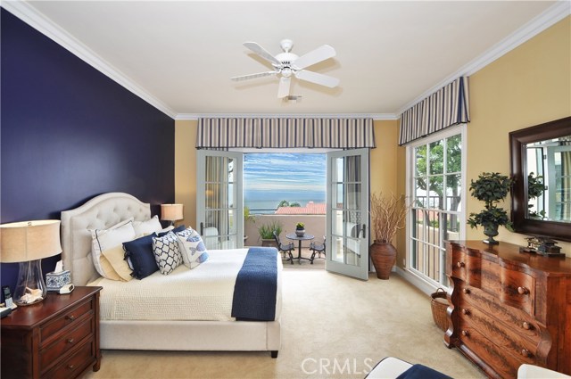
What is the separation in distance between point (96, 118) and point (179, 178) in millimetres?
1987

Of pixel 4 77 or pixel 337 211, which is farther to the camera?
pixel 337 211

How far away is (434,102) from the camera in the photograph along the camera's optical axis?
3406 mm

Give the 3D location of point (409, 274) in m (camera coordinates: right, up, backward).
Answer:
(1.90, -1.30, -4.25)

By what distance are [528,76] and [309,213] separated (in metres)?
5.78

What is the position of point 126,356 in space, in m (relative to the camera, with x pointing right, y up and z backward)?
(-1.35, -1.41, -2.33)

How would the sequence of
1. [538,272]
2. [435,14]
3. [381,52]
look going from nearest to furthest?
[538,272] < [435,14] < [381,52]

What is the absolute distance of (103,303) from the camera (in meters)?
2.28

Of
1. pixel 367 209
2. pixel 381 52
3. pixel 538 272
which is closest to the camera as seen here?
pixel 538 272

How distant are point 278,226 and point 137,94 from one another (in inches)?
170

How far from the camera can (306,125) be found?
4578mm

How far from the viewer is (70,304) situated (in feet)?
6.00

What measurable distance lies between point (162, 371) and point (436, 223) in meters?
3.47

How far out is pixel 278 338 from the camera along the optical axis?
2.29 meters

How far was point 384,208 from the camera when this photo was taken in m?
4.53

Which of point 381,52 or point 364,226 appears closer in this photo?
point 381,52

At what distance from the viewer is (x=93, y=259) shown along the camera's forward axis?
2439mm

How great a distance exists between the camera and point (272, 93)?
3611 millimetres

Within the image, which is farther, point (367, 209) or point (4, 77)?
point (367, 209)

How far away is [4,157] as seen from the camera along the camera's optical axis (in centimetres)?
183

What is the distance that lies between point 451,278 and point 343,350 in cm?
115

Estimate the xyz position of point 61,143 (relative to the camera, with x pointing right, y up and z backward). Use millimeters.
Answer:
(-1872, 387, -2303)

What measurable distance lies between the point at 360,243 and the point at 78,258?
3.62 meters
